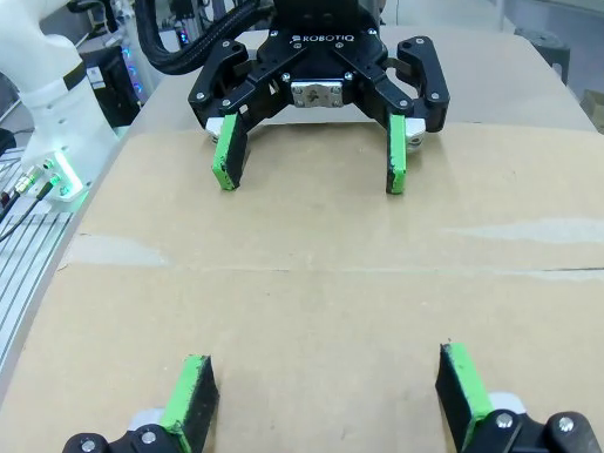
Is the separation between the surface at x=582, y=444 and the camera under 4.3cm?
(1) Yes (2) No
(2) No
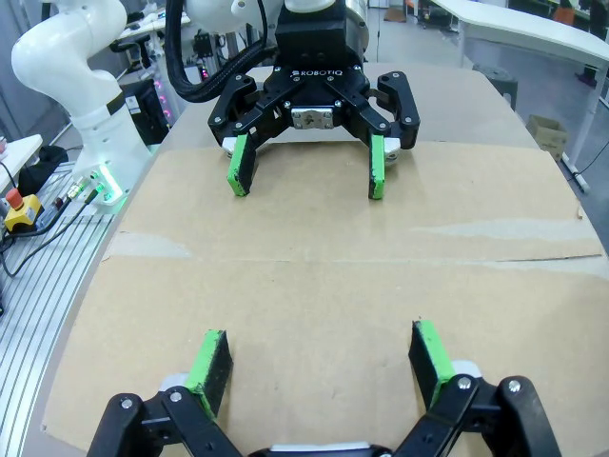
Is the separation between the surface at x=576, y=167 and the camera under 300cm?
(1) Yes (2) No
(1) Yes
